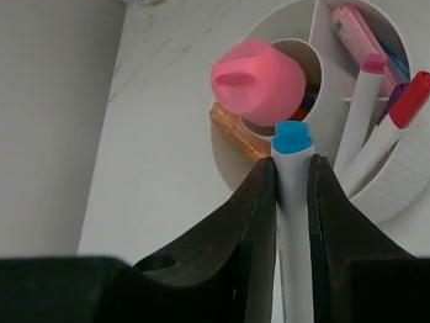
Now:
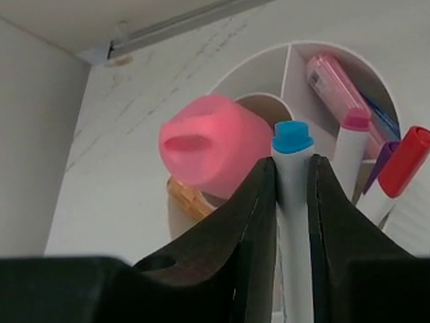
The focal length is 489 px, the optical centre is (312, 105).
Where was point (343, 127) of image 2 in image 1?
[362, 70]
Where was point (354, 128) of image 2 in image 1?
[371, 71]
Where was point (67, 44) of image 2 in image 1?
out of view
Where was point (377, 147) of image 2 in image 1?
[390, 87]
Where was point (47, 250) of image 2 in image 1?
[95, 170]
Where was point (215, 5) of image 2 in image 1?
out of view
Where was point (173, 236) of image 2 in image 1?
[215, 156]
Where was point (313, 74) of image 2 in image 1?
[337, 22]
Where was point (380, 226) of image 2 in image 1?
[389, 151]
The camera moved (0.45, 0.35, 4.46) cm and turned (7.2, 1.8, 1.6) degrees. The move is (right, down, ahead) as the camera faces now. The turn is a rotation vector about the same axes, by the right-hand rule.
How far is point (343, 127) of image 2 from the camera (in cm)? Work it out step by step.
In image 1: (362, 70)
Lens distortion: small
With the camera's turn undone = (362, 70) rotated by (-7.2, -1.8, -1.6) degrees = (346, 130)
Shift in x = 346 − 343 = 3 px, too small to triangulate
Estimated depth ≈ 21.3 cm
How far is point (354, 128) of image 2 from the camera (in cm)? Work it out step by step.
In image 1: (371, 71)
Lens distortion: small
With the camera's turn undone = (371, 71) rotated by (-7.2, -1.8, -1.6) degrees = (355, 131)
Shift in y = 131 − 128 = 3 px, too small to triangulate
Estimated depth ≈ 21.2 cm
